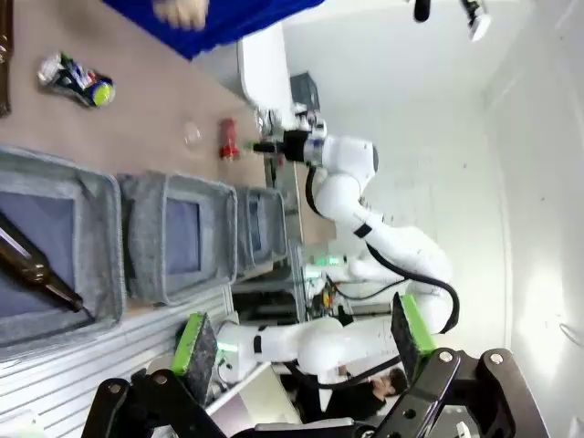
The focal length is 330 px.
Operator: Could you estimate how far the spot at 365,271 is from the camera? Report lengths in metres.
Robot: 1.969 metres.
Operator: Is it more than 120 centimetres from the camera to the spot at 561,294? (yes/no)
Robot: Yes.
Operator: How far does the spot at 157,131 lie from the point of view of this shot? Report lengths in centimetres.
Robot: 63.9 centimetres.
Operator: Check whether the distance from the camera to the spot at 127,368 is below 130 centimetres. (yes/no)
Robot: Yes.
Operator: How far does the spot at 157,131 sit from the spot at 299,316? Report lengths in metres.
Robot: 1.654 metres.
